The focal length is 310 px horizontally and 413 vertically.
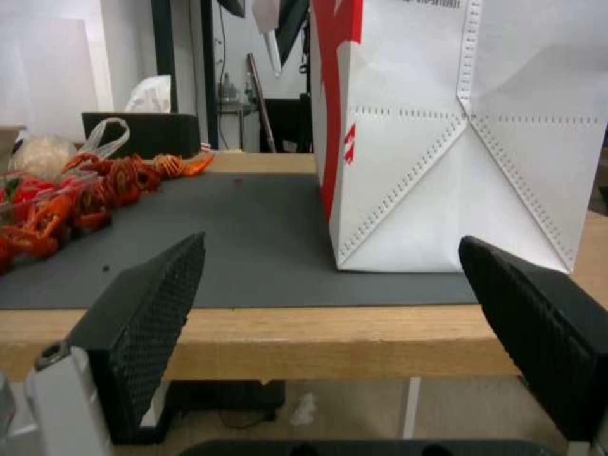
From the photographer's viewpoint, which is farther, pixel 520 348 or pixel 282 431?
pixel 282 431

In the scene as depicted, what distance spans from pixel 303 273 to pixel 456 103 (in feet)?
0.49

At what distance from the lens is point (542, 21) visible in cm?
20.7

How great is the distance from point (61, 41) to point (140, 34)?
0.23 metres

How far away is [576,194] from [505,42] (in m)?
0.11

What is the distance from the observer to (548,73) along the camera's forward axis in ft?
0.71

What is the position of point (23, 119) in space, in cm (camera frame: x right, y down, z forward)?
(-72.2, -21.1, 78.3)

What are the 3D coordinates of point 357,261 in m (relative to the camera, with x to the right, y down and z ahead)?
(0.042, 0.020, 0.245)

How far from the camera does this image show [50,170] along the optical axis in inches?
18.67

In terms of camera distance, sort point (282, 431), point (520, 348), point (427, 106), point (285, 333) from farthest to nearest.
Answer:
point (282, 431), point (427, 106), point (285, 333), point (520, 348)

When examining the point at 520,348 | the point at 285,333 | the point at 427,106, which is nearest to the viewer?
the point at 520,348

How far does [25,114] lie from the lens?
2.565ft

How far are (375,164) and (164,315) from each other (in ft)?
0.57

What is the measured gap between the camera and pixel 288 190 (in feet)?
1.58

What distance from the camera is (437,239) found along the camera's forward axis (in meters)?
0.24

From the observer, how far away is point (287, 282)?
0.24m

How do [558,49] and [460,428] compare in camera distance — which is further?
[460,428]

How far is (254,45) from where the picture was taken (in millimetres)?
2733

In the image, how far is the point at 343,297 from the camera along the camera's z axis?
8.66 inches

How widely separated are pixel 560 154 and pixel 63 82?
3.132 ft

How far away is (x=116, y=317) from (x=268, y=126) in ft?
8.83

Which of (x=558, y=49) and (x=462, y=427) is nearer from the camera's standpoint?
(x=558, y=49)

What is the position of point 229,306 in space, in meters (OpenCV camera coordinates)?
(-0.052, 0.041, 0.213)
